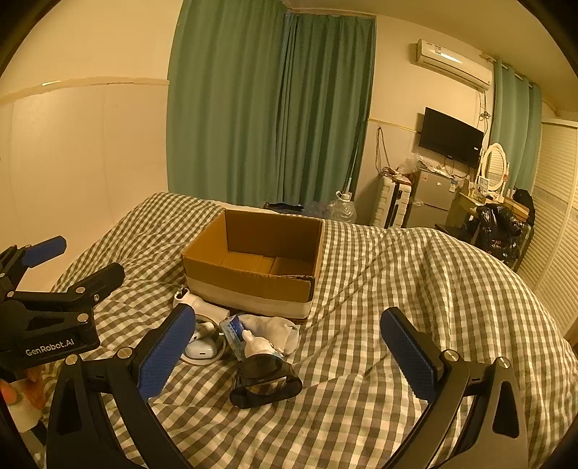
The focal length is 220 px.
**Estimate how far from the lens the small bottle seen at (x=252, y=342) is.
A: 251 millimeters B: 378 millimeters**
A

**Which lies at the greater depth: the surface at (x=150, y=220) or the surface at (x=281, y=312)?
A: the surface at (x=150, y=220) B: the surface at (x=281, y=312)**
A

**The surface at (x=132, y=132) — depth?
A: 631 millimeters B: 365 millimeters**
A

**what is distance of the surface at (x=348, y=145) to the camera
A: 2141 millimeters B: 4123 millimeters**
A

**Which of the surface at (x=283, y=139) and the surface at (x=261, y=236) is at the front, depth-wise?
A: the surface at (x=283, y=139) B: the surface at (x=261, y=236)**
B

